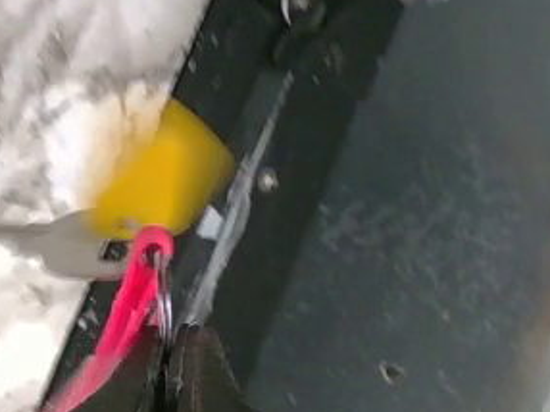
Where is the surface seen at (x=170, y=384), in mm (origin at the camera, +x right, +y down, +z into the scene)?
(-15, 26, 109)

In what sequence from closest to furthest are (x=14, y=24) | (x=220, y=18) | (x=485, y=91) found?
(x=14, y=24) < (x=220, y=18) < (x=485, y=91)

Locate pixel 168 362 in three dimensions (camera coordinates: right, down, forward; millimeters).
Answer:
(-17, 25, 118)

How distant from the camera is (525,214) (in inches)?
24.51

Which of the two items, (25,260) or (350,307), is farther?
(350,307)

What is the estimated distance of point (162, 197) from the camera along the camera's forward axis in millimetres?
379

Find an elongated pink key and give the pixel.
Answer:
(79, 380)

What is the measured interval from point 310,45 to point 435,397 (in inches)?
12.05

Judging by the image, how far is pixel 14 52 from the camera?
1.051 feet

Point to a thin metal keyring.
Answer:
(162, 297)

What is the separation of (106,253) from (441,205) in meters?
0.266

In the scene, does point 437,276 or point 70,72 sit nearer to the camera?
point 70,72

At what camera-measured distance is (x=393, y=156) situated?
49.9cm

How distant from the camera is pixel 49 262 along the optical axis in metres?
0.349

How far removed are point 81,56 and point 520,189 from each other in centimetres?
39.1

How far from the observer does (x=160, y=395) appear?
0.104 metres

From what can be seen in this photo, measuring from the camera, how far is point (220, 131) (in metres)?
0.402

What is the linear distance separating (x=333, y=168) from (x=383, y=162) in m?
0.045

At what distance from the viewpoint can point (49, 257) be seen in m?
0.348
